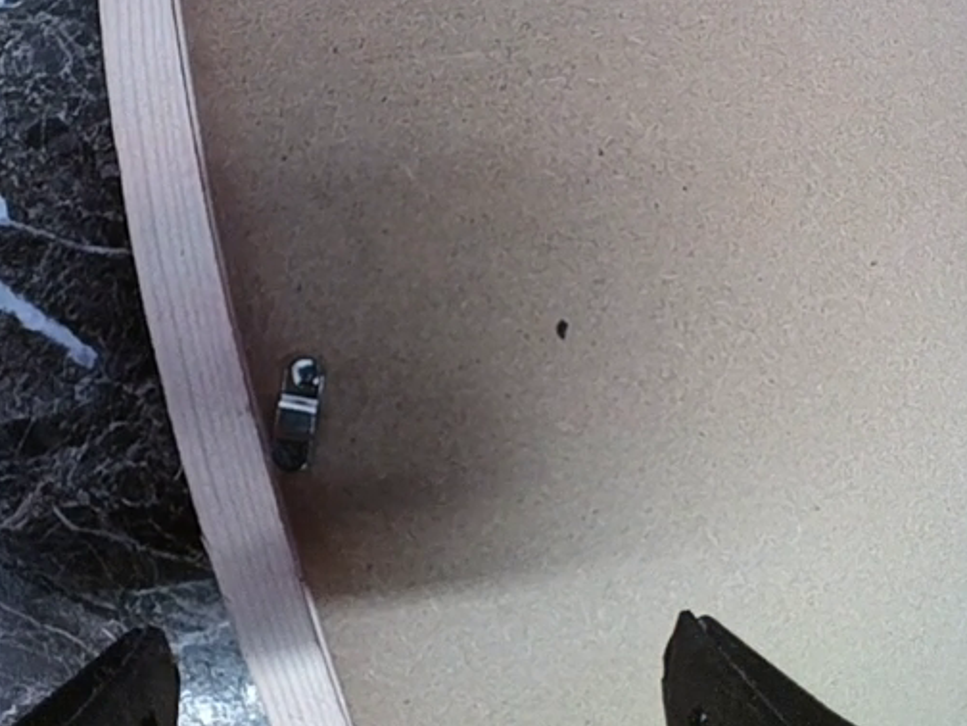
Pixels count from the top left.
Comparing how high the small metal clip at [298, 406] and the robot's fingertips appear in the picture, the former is higher.
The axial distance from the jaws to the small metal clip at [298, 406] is 2.1 inches.
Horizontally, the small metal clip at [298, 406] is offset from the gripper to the left.
